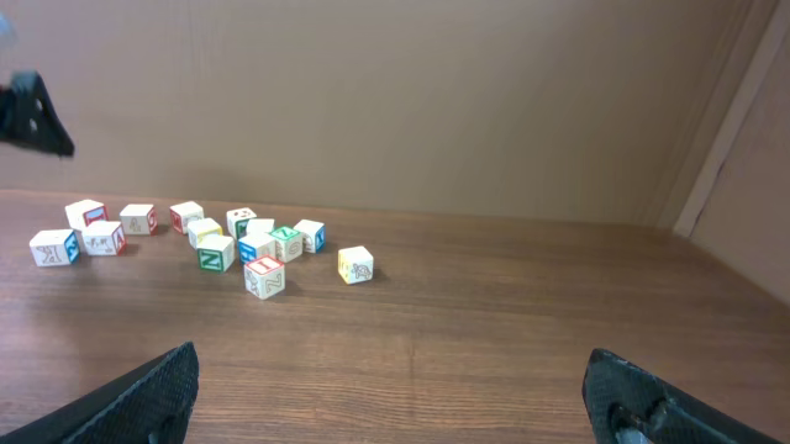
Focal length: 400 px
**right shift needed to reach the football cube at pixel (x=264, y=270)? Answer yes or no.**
No

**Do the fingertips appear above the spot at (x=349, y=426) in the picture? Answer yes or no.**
Yes

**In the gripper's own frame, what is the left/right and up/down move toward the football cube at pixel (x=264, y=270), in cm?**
Left by 13.0cm / down by 14.2cm

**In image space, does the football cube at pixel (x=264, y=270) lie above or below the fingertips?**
Above

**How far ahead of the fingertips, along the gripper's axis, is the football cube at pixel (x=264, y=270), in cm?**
Around 27.4cm

